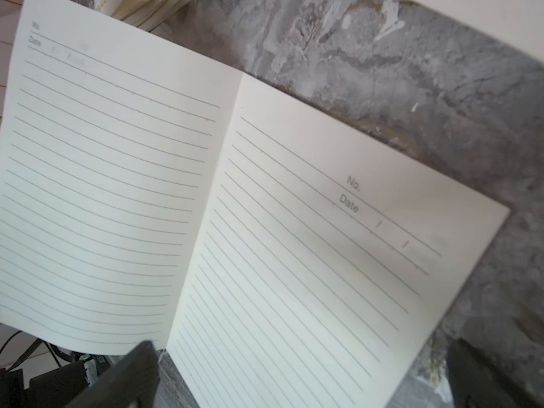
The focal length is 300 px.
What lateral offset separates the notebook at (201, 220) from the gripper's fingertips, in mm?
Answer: Estimate: 71 mm to the left.
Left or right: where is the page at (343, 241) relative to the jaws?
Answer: I'm going with right.
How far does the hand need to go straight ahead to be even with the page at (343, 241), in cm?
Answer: Approx. 4.4 cm.
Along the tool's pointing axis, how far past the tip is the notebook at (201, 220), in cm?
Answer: Still 10.8 cm.
